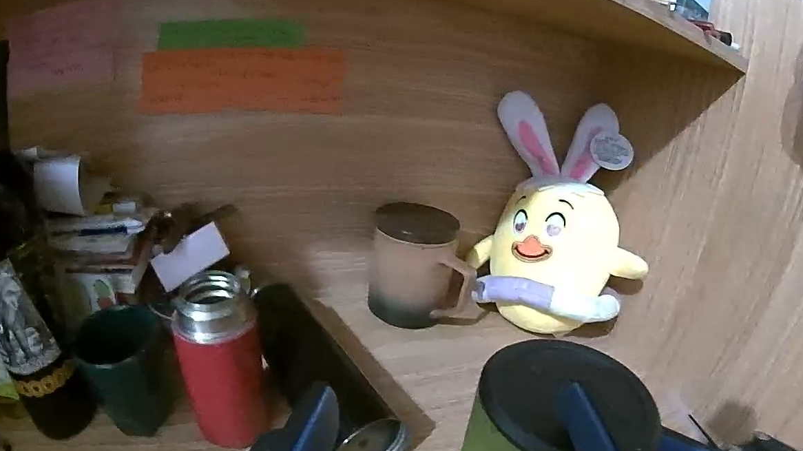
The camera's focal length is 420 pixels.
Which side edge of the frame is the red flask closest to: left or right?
Left
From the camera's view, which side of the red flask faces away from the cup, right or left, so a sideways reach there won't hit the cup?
Left
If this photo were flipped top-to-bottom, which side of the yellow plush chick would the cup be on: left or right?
Left
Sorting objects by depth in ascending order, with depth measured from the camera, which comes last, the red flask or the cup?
The cup
